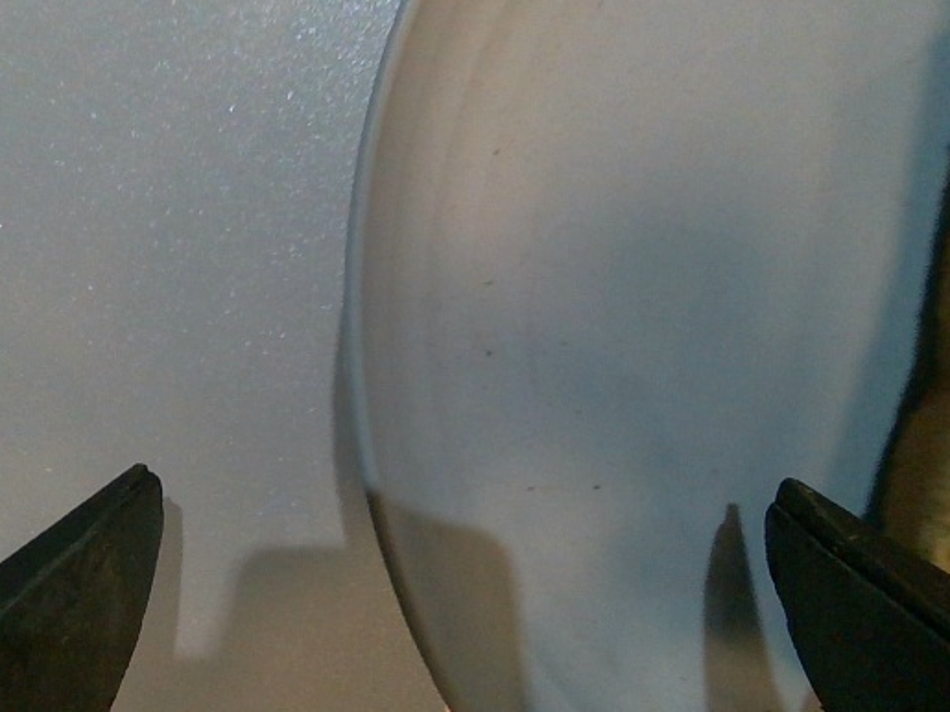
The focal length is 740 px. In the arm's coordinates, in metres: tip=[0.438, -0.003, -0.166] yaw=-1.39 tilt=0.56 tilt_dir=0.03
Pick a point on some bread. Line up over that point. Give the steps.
Bread: at (949, 445)
Going straight down, the gripper lands at: (447, 487)
Error right in the picture ~ 0.069 m
Error up in the picture ~ 0.008 m
Picture right, in the arm's axes = (cos(yaw), sin(yaw)) = (cos(-1.39), sin(-1.39)) = (0.180, -0.984)
Picture up, in the arm's axes = (-sin(yaw), cos(yaw)) = (0.984, 0.180)
Move = error right * picture right + error up * picture up = 0.069 * (0.180, -0.984) + 0.008 * (0.984, 0.180) = (0.020, -0.066) m
New position = tip + move = (0.438, -0.003) + (0.020, -0.066) = (0.458, -0.069) m
Distance to move = sqrt(0.020**2 + (-0.066)**2) = 0.069 m
Lined up before moving (within 0.02 m)? 0.069 >= 0.02, so no
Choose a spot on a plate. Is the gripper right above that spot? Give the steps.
Plate: at (617, 259)
Going straight down, the gripper lands at: (447, 487)
Error right in the picture ~ 0.026 m
Error up in the picture ~ 0.035 m
Picture right, in the arm's axes = (cos(yaw), sin(yaw)) = (cos(-1.39), sin(-1.39)) = (0.180, -0.984)
Picture up, in the arm's axes = (-sin(yaw), cos(yaw)) = (0.984, 0.180)
Move = error right * picture right + error up * picture up = 0.026 * (0.180, -0.984) + 0.035 * (0.984, 0.180) = (0.039, -0.019) m
New position = tip + move = (0.438, -0.003) + (0.039, -0.019) = (0.477, -0.022) m
Distance to move = sqrt(0.039**2 + (-0.019)**2) = 0.043 m
Lined up (within 0.02 m)? 0.043 >= 0.02, so no
